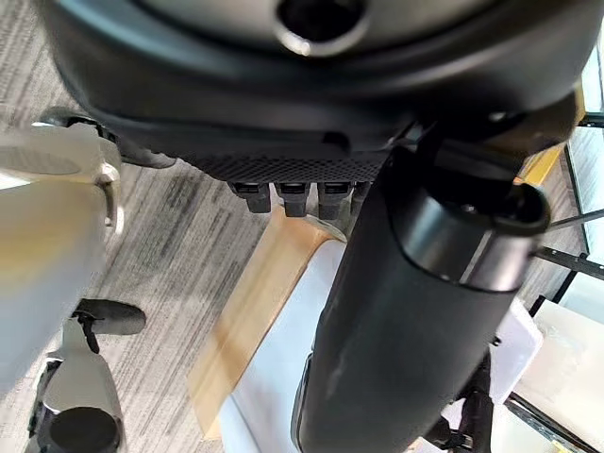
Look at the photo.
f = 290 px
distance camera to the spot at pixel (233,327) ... 63.6 cm
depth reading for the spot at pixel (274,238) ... 63.2 cm
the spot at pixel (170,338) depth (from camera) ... 66.5 cm
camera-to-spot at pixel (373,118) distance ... 5.2 cm
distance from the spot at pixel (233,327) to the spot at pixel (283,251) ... 20.8 cm
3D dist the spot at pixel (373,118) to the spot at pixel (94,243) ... 21.9 cm
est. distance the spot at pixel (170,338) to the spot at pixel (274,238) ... 33.7 cm
